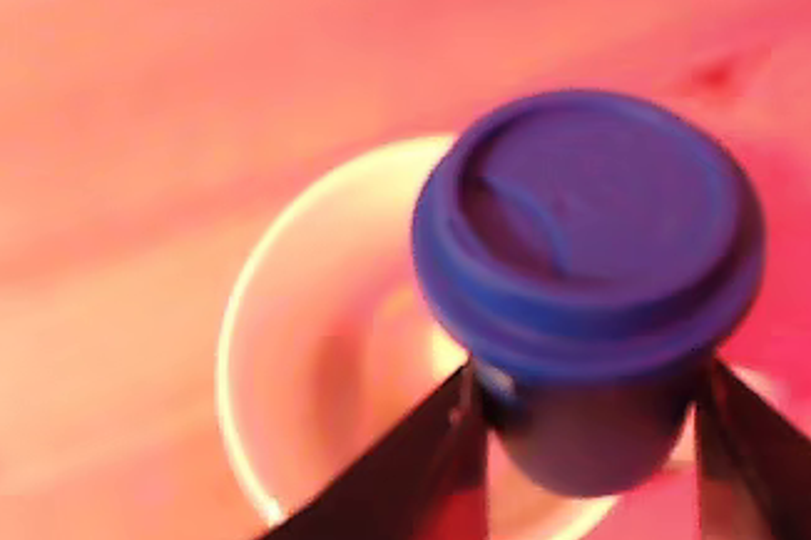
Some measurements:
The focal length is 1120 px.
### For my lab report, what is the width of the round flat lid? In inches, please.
1.2 inches

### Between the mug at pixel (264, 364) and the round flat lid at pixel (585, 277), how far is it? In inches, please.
5.5 inches

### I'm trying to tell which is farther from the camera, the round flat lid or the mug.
The mug

